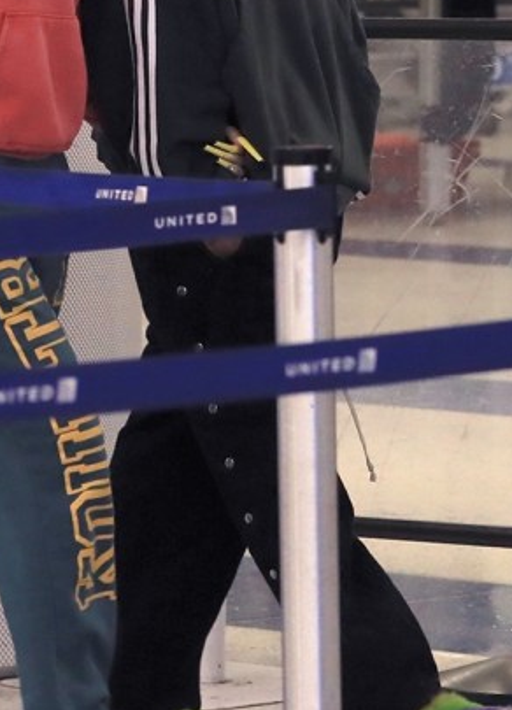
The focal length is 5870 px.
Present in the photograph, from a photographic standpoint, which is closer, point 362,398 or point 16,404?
point 16,404

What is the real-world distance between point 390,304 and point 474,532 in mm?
2610

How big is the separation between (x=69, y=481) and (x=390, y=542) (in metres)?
3.84

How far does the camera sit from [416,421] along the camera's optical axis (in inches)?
497

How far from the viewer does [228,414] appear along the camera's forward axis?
7338 millimetres

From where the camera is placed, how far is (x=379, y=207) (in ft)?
33.7

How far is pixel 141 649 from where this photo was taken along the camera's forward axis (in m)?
7.70

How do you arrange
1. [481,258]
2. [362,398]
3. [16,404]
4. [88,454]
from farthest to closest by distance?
[362,398] → [481,258] → [88,454] → [16,404]

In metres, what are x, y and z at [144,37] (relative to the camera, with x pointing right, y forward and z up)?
(-0.14, 7.17, 0.39)

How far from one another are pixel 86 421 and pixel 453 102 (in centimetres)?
301

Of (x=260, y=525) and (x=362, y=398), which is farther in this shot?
(x=362, y=398)

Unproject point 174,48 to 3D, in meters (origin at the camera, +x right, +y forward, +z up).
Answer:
(-0.10, 7.14, 0.37)

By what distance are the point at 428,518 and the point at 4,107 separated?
353 centimetres

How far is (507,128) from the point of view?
35.0 ft

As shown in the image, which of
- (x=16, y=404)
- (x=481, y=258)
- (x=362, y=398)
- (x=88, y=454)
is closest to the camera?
(x=16, y=404)

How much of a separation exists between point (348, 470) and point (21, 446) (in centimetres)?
435

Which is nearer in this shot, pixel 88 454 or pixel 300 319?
pixel 300 319

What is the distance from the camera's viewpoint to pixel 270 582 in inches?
286

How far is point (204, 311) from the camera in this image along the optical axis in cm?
732

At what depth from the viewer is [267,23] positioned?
7222mm

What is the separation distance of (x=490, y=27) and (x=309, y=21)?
2056 mm

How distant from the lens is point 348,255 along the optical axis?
1104 centimetres

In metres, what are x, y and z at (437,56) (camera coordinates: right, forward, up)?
(0.31, 10.01, 0.51)
